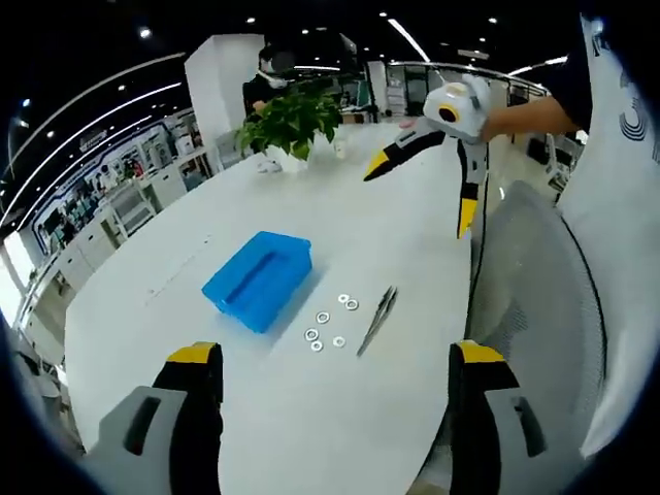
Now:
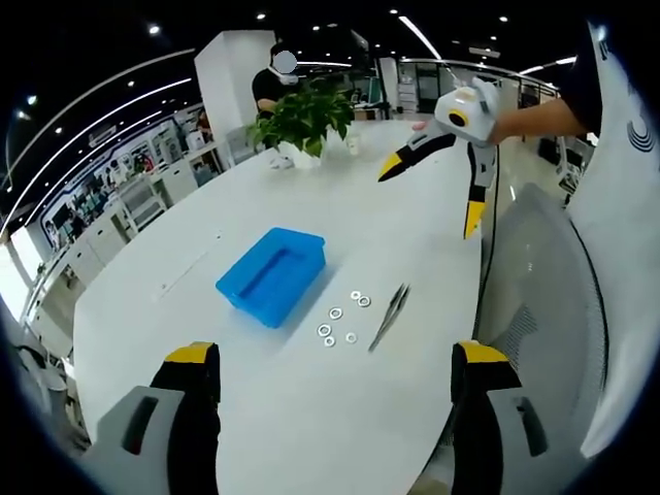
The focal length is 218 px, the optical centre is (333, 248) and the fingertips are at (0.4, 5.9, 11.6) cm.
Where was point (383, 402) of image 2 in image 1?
[372, 408]
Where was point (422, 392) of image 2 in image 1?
[413, 397]
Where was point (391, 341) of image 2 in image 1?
[379, 345]
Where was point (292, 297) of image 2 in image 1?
[278, 301]
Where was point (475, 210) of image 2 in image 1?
[468, 208]
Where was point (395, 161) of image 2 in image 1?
[382, 159]
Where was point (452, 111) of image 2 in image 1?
[442, 106]
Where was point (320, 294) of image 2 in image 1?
[306, 298]
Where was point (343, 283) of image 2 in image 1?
[330, 286]
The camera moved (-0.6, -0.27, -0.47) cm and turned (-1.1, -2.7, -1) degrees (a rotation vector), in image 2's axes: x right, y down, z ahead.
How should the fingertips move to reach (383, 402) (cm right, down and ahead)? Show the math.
Same point in image 1: (372, 408)
Lens distortion: too large to triangulate
Depth by eye ≈ 20.2 cm
Right of the camera ≈ 5.8 cm
Down from the camera ≈ 18.0 cm
Offset = (right, down, depth) − fingertips = (5.8, 18.0, 20.2) − (0.4, 5.9, 11.6) = (5.4, 12.1, 8.6) cm
Between the fingers? no
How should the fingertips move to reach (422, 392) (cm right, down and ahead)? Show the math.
Same point in image 1: (413, 397)
Lens distortion: too large to triangulate
Depth by eye ≈ 20.1 cm
Right of the camera ≈ 10.6 cm
Down from the camera ≈ 17.1 cm
Offset = (right, down, depth) − fingertips = (10.6, 17.1, 20.1) − (0.4, 5.9, 11.6) = (10.2, 11.2, 8.5) cm
Between the fingers? no
